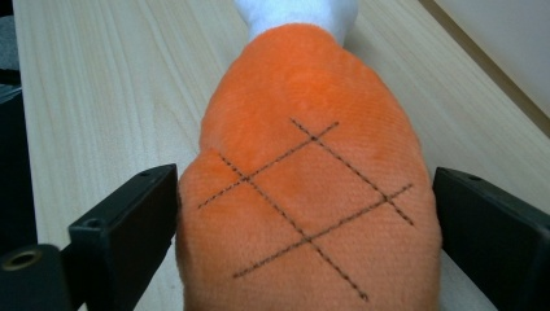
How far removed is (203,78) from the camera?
5.76 inches

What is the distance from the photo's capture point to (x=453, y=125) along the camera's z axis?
0.122 meters

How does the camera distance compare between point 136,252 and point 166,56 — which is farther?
point 166,56

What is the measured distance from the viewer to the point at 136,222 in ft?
0.209

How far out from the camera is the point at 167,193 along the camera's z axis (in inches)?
3.08

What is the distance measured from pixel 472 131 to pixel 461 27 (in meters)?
0.056

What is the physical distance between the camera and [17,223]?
0.686 feet

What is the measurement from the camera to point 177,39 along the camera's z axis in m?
0.158

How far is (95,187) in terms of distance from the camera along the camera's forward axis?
12.9 cm

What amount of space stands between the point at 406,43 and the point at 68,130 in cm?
17.7

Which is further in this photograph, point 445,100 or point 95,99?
point 95,99

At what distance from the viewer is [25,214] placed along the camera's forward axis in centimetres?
21.0

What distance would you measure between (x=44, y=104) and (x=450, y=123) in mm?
203

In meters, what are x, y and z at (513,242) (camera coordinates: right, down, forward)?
(0.052, 0.019, 0.061)

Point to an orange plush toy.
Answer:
[305, 188]

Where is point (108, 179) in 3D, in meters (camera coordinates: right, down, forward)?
(-0.077, 0.011, 0.130)

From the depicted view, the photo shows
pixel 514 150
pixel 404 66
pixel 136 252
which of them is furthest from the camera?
pixel 404 66

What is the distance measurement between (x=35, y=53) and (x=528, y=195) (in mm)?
257
